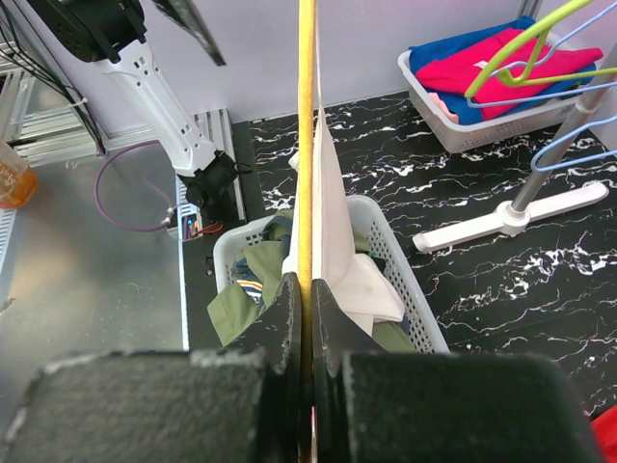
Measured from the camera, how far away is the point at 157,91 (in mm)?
500

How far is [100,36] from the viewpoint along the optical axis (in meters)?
0.429

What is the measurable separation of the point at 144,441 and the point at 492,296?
2.151 feet

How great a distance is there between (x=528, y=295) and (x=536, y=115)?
0.345 metres

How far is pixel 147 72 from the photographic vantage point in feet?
1.592

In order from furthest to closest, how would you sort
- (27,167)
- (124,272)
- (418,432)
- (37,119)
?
(37,119) > (27,167) > (124,272) > (418,432)

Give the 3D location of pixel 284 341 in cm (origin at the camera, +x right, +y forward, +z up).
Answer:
(-0.6, 8.3, -2.3)

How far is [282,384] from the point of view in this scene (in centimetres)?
4.5

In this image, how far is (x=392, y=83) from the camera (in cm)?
89.5

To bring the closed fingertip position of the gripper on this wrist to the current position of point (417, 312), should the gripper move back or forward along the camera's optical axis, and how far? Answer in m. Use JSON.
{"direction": "forward", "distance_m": 0.351}

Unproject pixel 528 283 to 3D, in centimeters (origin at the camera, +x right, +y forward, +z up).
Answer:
(35.4, 61.3, -7.8)

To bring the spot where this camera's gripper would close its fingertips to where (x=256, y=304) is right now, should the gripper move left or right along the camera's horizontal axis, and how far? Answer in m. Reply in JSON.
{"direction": "left", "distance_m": 0.073}

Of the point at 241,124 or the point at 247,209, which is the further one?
the point at 241,124

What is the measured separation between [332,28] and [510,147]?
0.450 m

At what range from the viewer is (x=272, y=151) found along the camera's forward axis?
0.819 meters

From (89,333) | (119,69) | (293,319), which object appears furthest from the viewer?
(89,333)

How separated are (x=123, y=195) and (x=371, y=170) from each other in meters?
0.514

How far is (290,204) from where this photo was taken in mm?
737

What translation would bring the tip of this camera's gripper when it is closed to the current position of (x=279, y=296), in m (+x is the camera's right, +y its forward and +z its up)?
(-0.008, -0.032, 0.001)

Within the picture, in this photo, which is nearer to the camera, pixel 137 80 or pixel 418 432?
pixel 418 432

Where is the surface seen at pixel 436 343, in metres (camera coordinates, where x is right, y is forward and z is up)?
(0.154, 0.467, -0.134)

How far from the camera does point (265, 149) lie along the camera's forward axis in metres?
0.825

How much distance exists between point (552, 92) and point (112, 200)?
2.861 feet

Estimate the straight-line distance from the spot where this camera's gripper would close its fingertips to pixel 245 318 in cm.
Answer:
35.9

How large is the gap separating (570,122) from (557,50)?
1.160ft

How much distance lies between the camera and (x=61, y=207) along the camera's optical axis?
0.772 metres
